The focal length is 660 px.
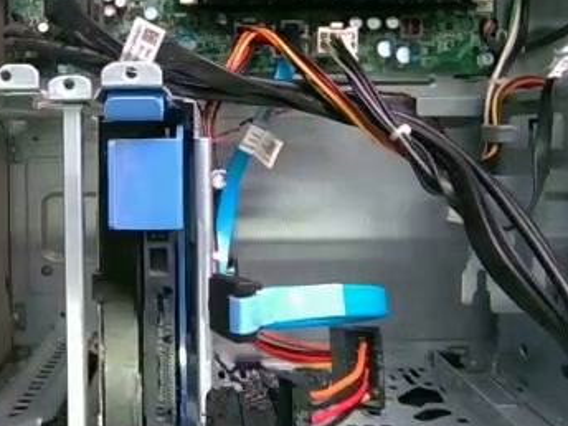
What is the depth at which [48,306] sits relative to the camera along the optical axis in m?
0.335

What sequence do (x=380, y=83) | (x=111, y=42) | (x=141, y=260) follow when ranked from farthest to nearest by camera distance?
1. (x=380, y=83)
2. (x=111, y=42)
3. (x=141, y=260)

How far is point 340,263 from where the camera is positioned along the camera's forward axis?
35.7 centimetres

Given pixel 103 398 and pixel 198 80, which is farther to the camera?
pixel 198 80

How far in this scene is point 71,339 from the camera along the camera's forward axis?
0.189 meters

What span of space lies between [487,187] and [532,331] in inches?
3.64

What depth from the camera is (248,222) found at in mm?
349

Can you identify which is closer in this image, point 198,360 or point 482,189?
point 198,360

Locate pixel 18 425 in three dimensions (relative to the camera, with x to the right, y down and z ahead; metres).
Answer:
(-0.094, 0.075, 0.227)

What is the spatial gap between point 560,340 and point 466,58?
0.512ft

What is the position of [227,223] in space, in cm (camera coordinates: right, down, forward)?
(-2.6, 0.5, 28.8)

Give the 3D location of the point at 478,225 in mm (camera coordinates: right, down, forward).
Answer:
(69, 4, 248)

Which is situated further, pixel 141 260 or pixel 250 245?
pixel 250 245

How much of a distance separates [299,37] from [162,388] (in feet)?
0.563

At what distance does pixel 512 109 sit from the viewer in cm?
32.2

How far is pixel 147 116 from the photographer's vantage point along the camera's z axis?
0.179 meters

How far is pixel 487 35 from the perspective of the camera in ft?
1.067

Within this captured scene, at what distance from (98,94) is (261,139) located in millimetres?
120

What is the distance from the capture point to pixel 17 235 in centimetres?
32.9

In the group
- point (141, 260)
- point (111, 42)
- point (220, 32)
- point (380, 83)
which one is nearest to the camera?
point (141, 260)

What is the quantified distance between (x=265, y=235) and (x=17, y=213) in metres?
0.131

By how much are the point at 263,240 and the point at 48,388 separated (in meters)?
0.136

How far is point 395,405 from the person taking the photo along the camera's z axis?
1.010ft
